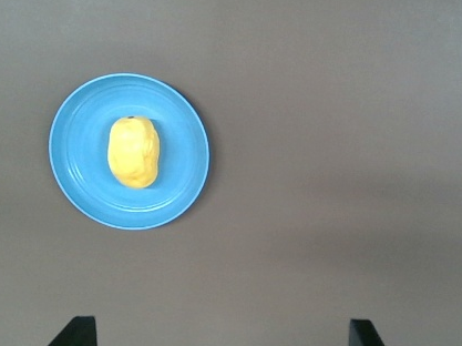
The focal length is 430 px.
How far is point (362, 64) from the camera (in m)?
0.539
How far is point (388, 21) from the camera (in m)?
0.528
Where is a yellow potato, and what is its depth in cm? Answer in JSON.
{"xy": [133, 148], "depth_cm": 50.4}
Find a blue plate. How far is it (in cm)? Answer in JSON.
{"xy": [113, 97], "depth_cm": 53.3}
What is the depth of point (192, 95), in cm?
54.2
